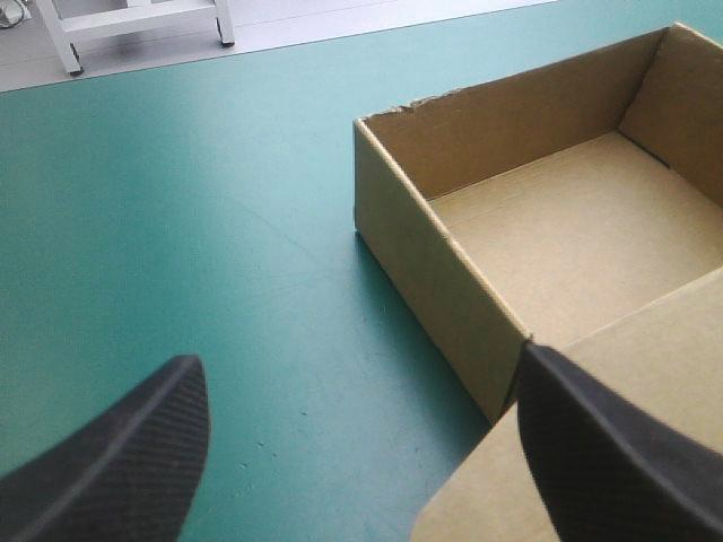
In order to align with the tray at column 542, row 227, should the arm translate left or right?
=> right
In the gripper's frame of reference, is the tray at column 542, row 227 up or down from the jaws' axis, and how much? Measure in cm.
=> down: 6.9
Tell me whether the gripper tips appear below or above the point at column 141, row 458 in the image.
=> above
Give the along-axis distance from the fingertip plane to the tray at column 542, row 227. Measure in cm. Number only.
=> 30.5
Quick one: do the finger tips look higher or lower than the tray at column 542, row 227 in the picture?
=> lower
